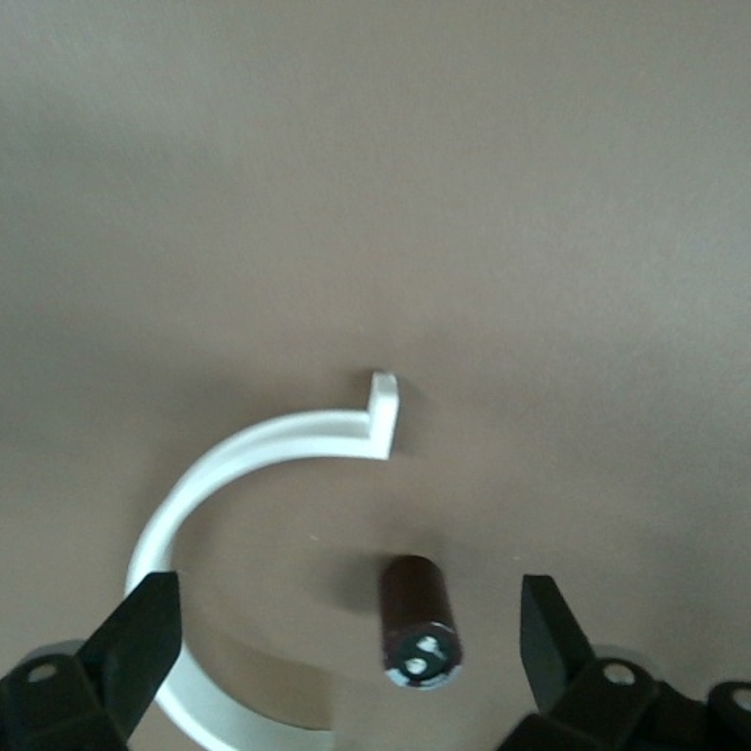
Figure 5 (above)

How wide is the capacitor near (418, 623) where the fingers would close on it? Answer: 2.7 cm
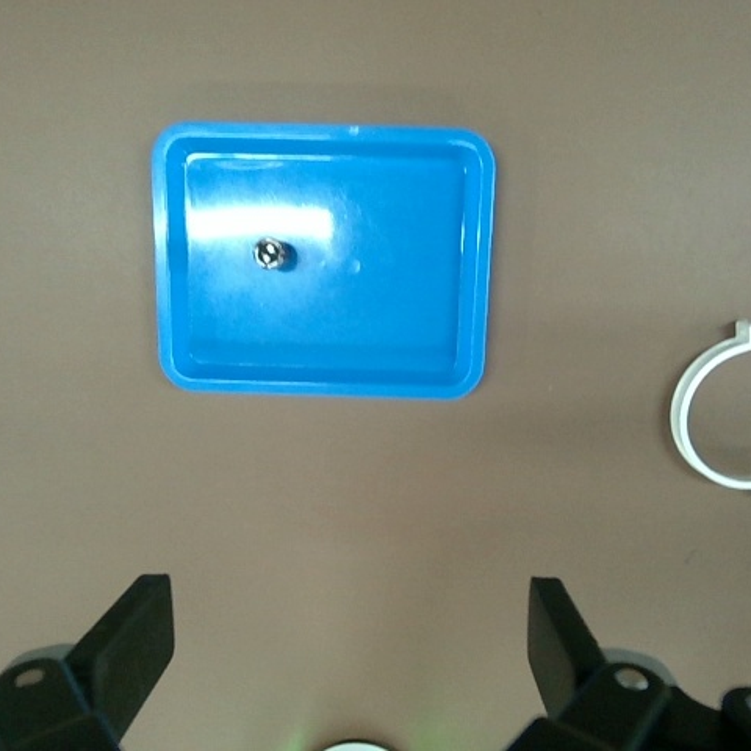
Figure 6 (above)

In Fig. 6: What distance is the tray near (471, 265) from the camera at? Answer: 61.3 cm
